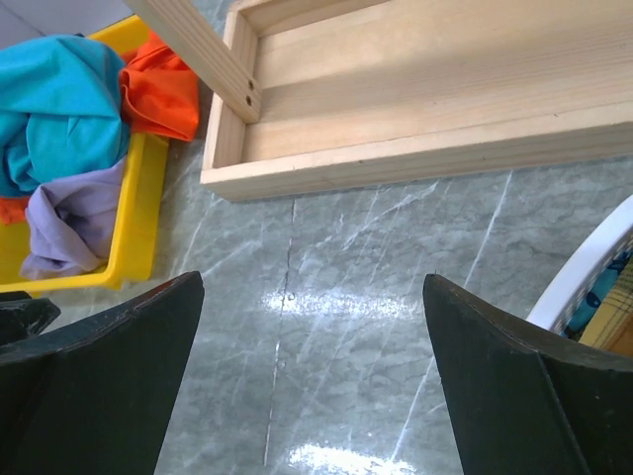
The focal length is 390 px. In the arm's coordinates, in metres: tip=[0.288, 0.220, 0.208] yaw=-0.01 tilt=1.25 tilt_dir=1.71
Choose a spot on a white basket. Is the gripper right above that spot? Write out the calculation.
White basket: at (611, 237)
Spot straight below the gripper: (418, 332)
Error right in the image ≈ 0.126 m
Error up in the image ≈ 0.037 m
Image right, in the arm's axes = (cos(yaw), sin(yaw)) = (cos(-0.01), sin(-0.01)) = (1.000, -0.010)
Image up, in the arm's axes = (-sin(yaw), cos(yaw)) = (0.010, 1.000)
Move = error right * image right + error up * image up = 0.126 * (1.000, -0.010) + 0.037 * (0.010, 1.000) = (0.126, 0.036) m
New position = tip + move = (0.288, 0.220) + (0.126, 0.036) = (0.414, 0.256) m
Distance to move = sqrt(0.126^2 + 0.036^2) = 0.131 m
Lined up (within 0.02 m)? 0.131 >= 0.02, so no
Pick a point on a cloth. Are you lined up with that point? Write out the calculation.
Cloth: at (159, 84)
Spot straight below the gripper: (418, 332)
Error right in the image ≈ -0.261 m
Error up in the image ≈ 0.281 m
Image right, in the arm's axes = (cos(yaw), sin(yaw)) = (cos(-0.01), sin(-0.01)) = (1.000, -0.010)
Image up, in the arm's axes = (-sin(yaw), cos(yaw)) = (0.010, 1.000)
Move = error right * image right + error up * image up = -0.261 * (1.000, -0.010) + 0.281 * (0.010, 1.000) = (-0.258, 0.284) m
New position = tip + move = (0.288, 0.220) + (-0.258, 0.284) = (0.030, 0.504) m
Distance to move = sqrt((-0.258)^2 + 0.284^2) = 0.384 m
Lined up (within 0.02 m)? 0.384 >= 0.02, so no
